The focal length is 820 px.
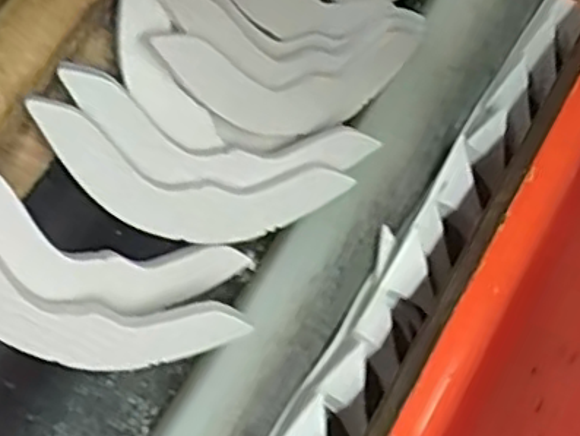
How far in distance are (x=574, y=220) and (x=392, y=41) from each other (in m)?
0.182

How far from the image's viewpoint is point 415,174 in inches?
21.83

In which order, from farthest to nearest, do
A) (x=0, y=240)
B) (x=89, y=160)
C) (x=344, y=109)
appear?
1. (x=344, y=109)
2. (x=89, y=160)
3. (x=0, y=240)

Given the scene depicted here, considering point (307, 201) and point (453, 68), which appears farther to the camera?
point (453, 68)

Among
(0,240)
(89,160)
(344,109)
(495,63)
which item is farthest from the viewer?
(495,63)

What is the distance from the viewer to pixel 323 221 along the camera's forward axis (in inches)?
20.16

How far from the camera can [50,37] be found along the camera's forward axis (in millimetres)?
439

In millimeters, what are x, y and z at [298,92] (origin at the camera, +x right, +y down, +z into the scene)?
(5, -77, 510)

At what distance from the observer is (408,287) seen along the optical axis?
0.513 metres

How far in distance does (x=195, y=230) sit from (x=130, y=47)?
11.1 centimetres

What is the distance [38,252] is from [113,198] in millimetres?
57

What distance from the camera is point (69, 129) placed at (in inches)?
17.67

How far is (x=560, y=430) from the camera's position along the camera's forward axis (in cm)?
36.5

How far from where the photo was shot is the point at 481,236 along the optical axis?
488 mm

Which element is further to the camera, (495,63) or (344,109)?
(495,63)

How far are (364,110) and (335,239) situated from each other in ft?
0.278

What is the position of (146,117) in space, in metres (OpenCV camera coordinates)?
(-0.082, -0.057, 0.471)

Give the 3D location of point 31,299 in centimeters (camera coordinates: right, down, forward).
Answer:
(-13.7, 4.3, 43.2)

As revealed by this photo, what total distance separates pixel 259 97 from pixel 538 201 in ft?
0.571

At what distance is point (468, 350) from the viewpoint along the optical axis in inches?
17.50

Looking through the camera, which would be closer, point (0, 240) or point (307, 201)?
point (0, 240)

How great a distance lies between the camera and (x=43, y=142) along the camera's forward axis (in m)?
0.458

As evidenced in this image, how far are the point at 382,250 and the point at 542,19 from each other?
0.204 m
